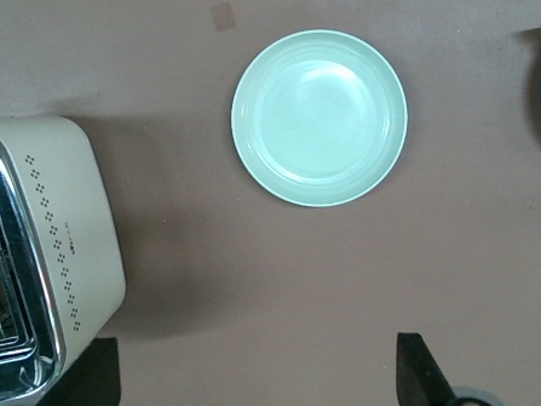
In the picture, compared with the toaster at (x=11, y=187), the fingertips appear lower.
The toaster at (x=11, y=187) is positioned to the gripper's left.
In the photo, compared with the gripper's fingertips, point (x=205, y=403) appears lower.
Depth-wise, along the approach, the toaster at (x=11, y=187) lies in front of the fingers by 22 centimeters.
